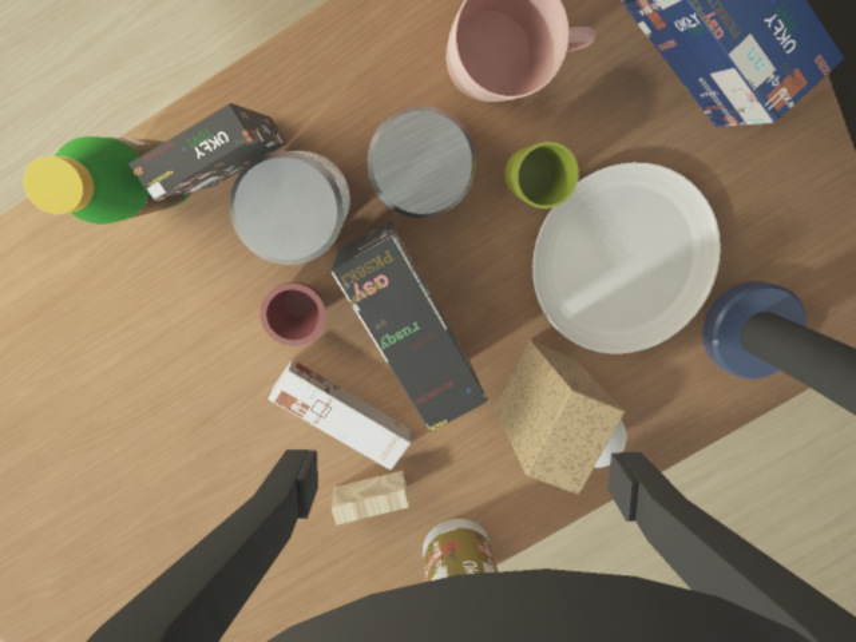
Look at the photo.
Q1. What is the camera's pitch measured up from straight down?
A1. about 16 degrees

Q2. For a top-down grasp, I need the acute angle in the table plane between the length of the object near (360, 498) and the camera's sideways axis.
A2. about 13 degrees

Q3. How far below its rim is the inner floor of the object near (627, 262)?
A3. about 1.0 centimetres

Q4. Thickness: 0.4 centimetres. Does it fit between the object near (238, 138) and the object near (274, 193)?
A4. yes

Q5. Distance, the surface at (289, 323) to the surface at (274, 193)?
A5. about 14.5 centimetres

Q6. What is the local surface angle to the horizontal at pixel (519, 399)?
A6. about 90 degrees

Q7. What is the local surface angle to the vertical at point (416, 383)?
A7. about 90 degrees

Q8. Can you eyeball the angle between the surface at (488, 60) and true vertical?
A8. about 90 degrees

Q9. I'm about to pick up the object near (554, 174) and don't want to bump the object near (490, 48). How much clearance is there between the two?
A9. about 3.6 centimetres

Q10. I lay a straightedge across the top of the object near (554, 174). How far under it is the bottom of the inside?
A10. about 5.1 centimetres

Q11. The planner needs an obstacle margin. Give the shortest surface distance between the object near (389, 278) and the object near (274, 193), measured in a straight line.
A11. about 1.4 centimetres

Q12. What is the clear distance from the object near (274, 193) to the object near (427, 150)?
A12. about 1.9 centimetres

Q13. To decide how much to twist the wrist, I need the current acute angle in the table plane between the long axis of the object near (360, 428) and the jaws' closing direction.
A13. about 34 degrees

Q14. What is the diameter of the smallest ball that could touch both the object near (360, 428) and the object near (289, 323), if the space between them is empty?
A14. about 2.9 centimetres

